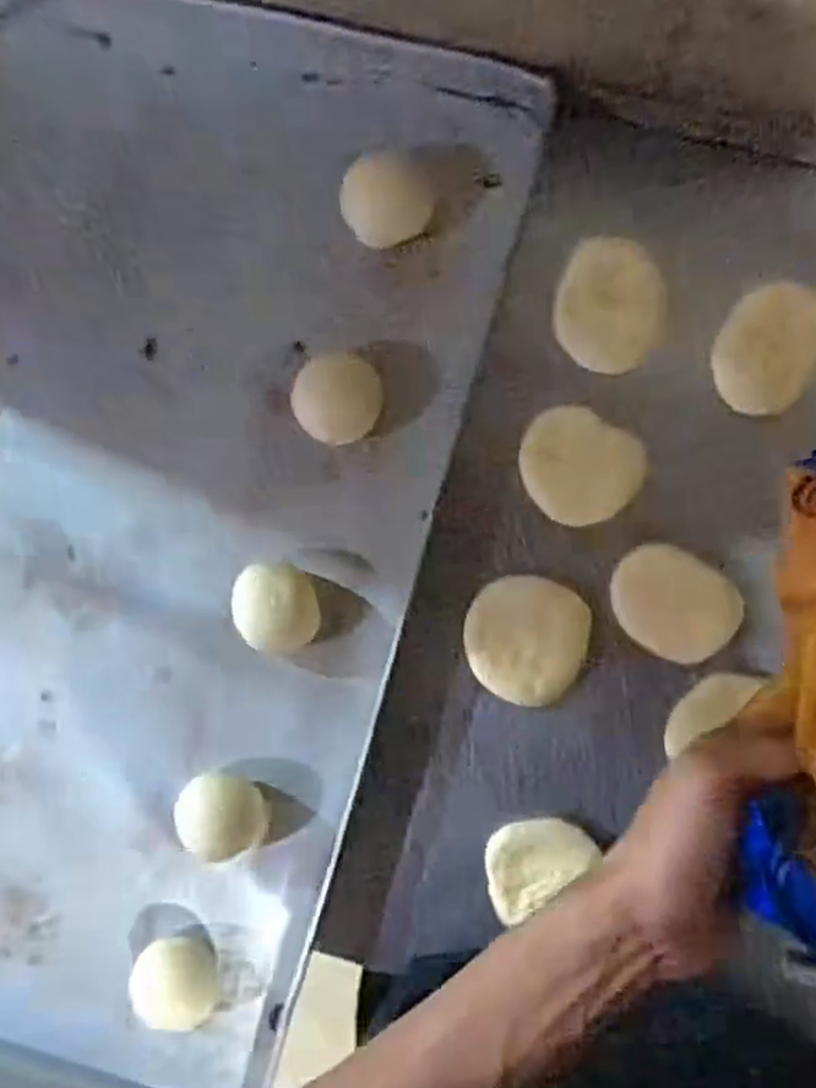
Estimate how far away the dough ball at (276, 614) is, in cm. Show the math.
Opposite edges: (277, 563), (277, 655)
Physical size ≈ 5.8 cm
Size in pixels = 655 - 563 = 92 px
Focal length ≈ 860 px
Distance from the camera = focal length × physical size / size in pixels = 860 × 5.8 / 92 = 54.2 cm
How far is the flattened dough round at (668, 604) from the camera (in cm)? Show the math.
Opposite edges: (616, 566), (731, 642)
Physical size ≈ 8.3 cm
Size in pixels = √((731 - 616)² + (642 - 566)²) = 138 px
Distance from the camera = focal length × physical size / size in pixels = 860 × 8.3 / 138 = 51.7 cm
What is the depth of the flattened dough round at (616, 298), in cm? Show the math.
Opposite edges: (608, 236), (608, 376)
Physical size ≈ 8.5 cm
Size in pixels = 376 - 236 = 140 px
Distance from the camera = focal length × physical size / size in pixels = 860 × 8.5 / 140 = 52.2 cm
